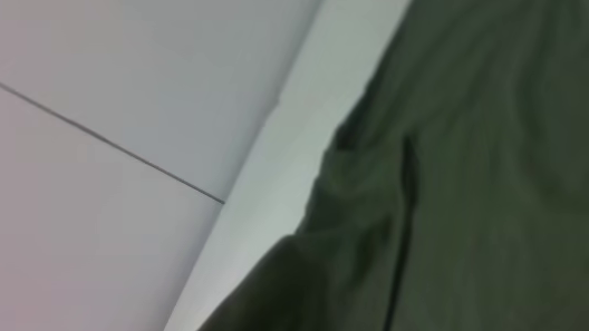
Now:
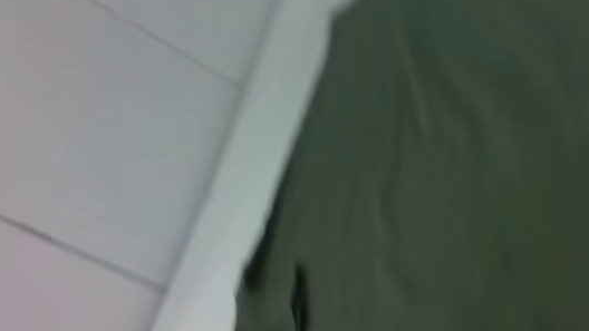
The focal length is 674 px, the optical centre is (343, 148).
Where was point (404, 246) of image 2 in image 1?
[536, 274]
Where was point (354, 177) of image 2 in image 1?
[462, 142]
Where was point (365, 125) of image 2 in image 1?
[481, 72]
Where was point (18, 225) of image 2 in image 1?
[67, 115]
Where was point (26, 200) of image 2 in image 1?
[76, 87]
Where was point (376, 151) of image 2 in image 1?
[497, 115]
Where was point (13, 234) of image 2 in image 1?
[62, 124]
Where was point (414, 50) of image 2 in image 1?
out of view
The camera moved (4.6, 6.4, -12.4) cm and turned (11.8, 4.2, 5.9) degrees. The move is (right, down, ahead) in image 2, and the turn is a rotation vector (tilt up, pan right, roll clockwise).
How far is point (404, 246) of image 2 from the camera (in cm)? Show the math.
Same point in image 1: (536, 274)
Lens distortion: small
Corrected for the turn = (536, 274) rotated by (-11.8, -4.2, -5.9) degrees = (513, 402)
Parallax in y = 402 - 246 = 156 px
Pixels from centre = 402 - 148 = 254 px
Depth = (focal length × move down - pixels from centre × move ahead) / parallax = (674 × 6.4 - 254 × (-12.4)) / 156 = (4313.6 - (-3149.6)) / 156 = 7463.2 / 156 = 47.8 cm
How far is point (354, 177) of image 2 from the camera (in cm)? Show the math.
Same point in image 1: (462, 142)
Lens distortion: small
Corrected for the turn = (462, 142) rotated by (-11.8, -4.2, -5.9) degrees = (419, 272)
Parallax in y = 272 - 177 = 95 px
Pixels from centre = 272 - 148 = 124 px
Depth = (focal length × move down - pixels from centre × move ahead) / parallax = (674 × 6.4 - 124 × (-12.4)) / 95 = (4313.6 - (-1537.6)) / 95 = 5851.2 / 95 = 61.6 cm
